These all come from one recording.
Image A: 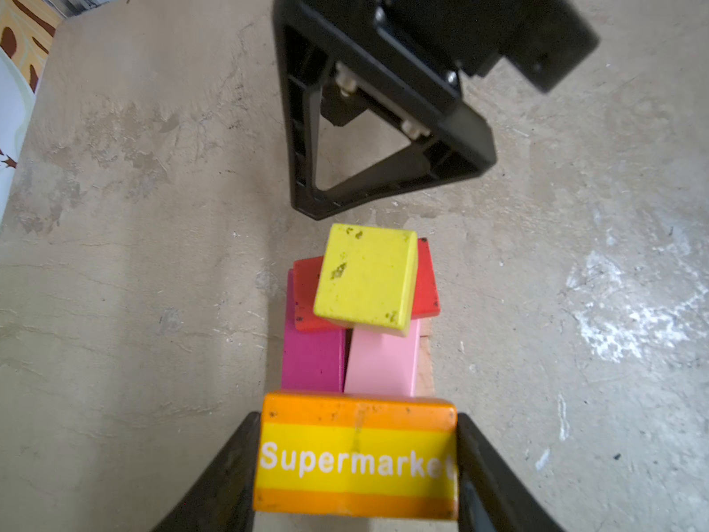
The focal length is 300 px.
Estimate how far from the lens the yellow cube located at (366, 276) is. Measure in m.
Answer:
0.094m
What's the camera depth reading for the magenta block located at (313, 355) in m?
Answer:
0.134m
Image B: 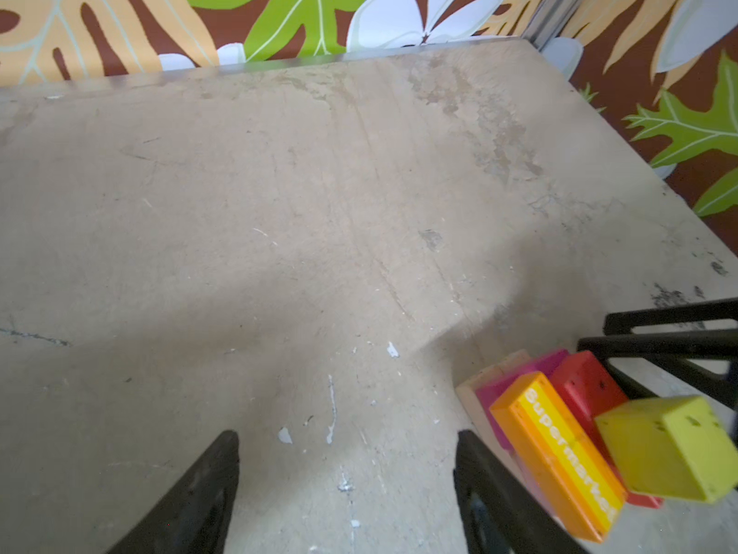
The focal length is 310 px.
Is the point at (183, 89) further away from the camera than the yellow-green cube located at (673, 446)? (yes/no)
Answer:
Yes
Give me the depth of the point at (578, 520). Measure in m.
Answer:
0.138m
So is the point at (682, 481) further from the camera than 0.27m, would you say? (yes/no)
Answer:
No
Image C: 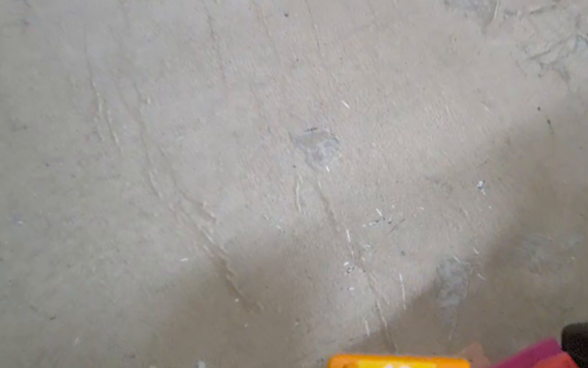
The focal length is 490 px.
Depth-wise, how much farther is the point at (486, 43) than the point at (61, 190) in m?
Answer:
0.044m
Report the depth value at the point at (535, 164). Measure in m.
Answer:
0.192m
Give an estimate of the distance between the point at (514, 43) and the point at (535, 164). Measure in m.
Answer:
0.061m
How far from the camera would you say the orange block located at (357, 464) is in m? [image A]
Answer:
0.086m
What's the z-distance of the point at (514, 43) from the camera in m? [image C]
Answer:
0.222m
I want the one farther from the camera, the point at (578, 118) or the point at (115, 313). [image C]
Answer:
The point at (578, 118)
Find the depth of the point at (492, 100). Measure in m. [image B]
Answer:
0.338m
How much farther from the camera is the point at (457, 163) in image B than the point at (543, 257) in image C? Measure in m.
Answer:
0.103m
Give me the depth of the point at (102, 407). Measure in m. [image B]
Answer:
0.127m
